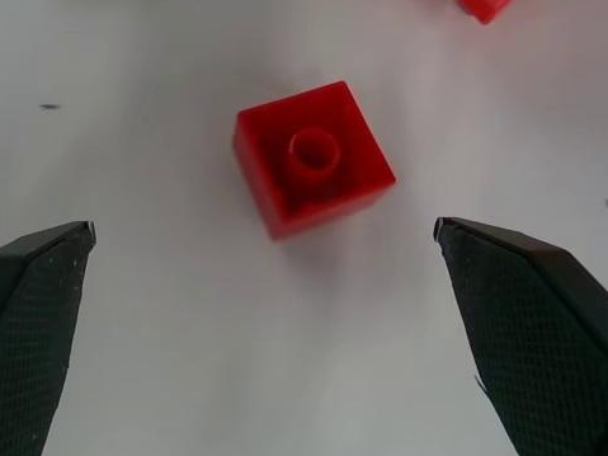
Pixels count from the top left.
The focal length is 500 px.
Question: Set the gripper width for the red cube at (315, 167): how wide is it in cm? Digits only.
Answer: 3.6

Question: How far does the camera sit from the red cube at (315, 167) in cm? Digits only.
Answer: 13.6

